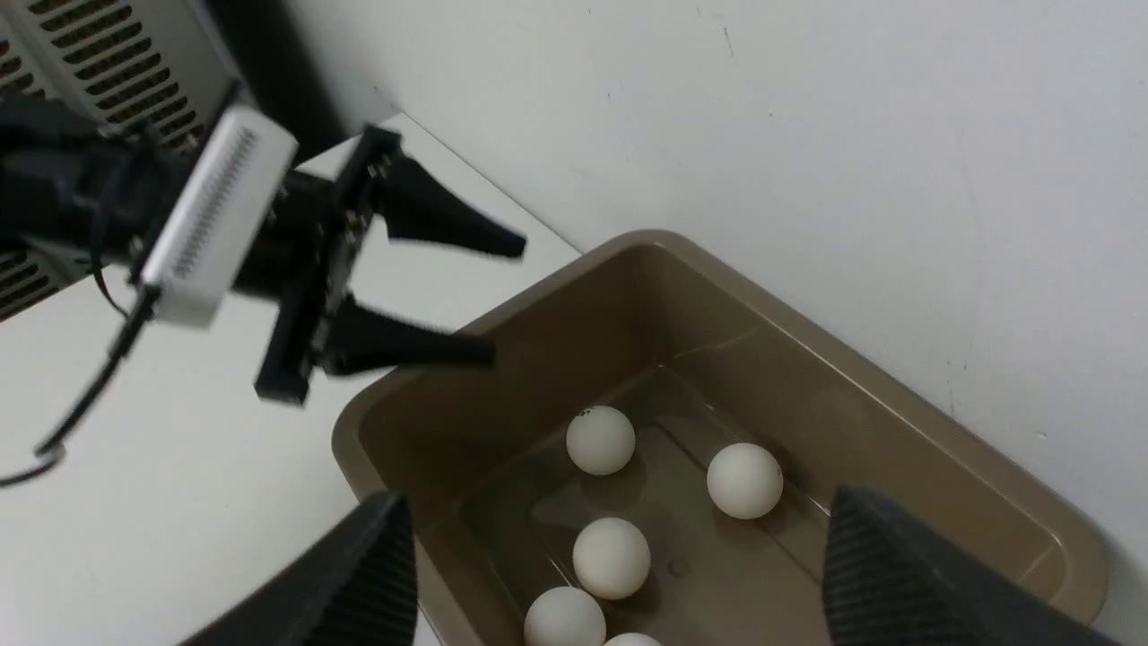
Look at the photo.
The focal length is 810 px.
The vector from the ball located at (610, 557) to the bin located at (503, 309) has a length of 14.8 cm.
The bin sits 45.8 cm from the camera.
The ball is roughly 4.1 cm across.
Measured from the camera, the ball is 41.1 cm away.
